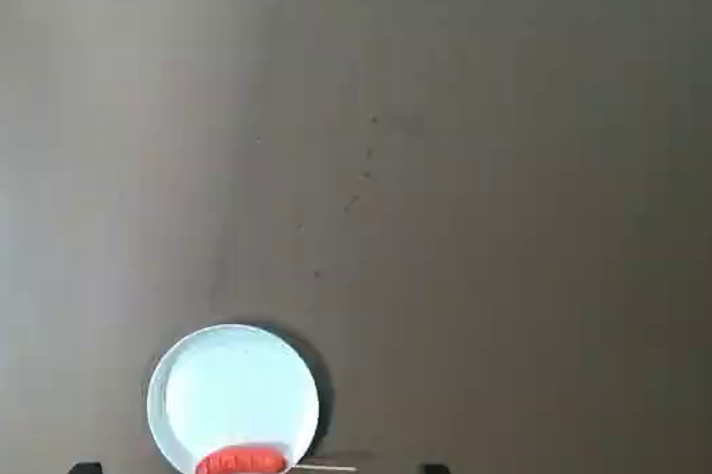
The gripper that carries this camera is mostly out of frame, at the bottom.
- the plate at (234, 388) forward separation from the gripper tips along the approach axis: 41.6 cm
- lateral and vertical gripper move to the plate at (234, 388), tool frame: left 5.9 cm and down 11.0 cm
